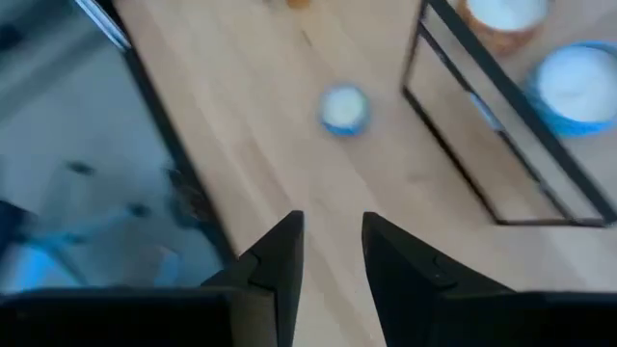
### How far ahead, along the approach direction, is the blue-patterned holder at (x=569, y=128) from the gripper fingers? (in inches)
4.3in

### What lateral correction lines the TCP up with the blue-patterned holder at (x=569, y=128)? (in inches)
right 6.5in

